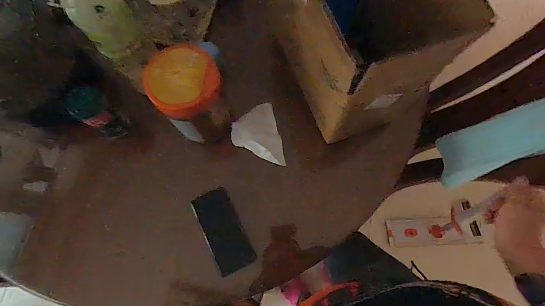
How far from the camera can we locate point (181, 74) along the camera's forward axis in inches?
19.73

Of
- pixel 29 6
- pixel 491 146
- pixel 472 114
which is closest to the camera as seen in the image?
pixel 29 6

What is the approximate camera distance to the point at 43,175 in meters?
0.757

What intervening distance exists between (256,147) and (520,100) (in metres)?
0.586

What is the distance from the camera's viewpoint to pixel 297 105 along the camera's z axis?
0.652 m

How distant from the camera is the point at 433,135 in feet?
2.618

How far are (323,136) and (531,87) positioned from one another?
44.4 cm

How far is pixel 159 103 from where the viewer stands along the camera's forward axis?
0.478 m

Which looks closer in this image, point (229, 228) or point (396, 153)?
point (229, 228)

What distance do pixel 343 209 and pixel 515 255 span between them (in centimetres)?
29.2

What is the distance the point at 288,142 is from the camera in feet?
2.033

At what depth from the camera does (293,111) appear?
2.131 feet

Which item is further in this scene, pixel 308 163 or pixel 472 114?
pixel 472 114

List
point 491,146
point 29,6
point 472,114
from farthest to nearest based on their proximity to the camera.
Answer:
point 472,114 → point 491,146 → point 29,6

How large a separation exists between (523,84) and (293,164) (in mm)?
524

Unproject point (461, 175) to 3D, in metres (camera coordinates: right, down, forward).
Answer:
(0.425, 0.051, 0.625)

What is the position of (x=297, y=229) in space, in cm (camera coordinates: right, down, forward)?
(5.4, 16.5, 59.5)

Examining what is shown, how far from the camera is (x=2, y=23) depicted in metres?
0.451

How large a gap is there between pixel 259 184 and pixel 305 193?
0.342 ft

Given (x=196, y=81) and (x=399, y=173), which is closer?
(x=196, y=81)

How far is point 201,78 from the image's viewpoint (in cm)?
51.2

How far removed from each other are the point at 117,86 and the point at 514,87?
89.8cm

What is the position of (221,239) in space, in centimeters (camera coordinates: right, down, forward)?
(-10.6, 17.9, 57.7)
